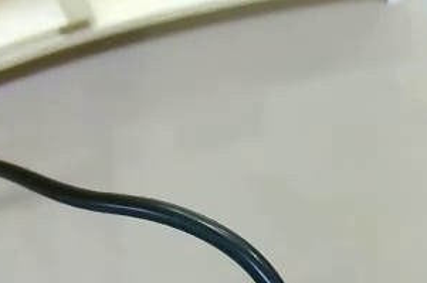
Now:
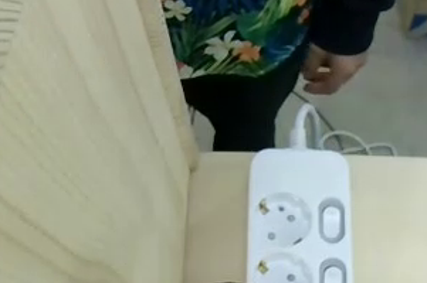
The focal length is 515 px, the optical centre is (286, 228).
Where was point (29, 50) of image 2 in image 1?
out of view
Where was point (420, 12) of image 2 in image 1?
out of view
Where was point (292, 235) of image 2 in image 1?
out of view
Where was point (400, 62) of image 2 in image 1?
out of view
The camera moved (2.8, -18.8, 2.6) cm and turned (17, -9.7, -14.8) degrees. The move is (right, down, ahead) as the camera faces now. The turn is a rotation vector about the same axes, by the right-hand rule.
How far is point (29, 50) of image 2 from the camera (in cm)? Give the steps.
Match in image 1: out of view, so can't triangulate
Depth ≈ 11.4 cm
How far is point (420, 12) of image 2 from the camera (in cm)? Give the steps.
Match in image 1: out of view, so can't triangulate
Depth ≈ 160.9 cm
